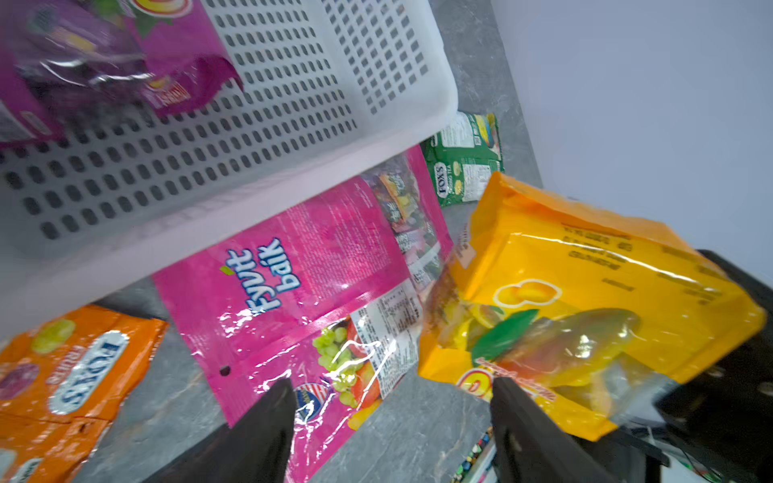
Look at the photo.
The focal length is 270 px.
fingertip-to-yellow-orange plastic bag seen at (575, 300) distance (centimetres) = 9.5
the basket seen at (119, 198) L/R of the fingertips = left
distance, fingertips to the magenta bag seen at (296, 300) (centimetres) = 15.0
the basket seen at (119, 198) forward offset from the gripper tips along the approach axis (centimetres) = 11.6
Vertical gripper aim correction toward the basket seen at (119, 198) (wrist cam) = up
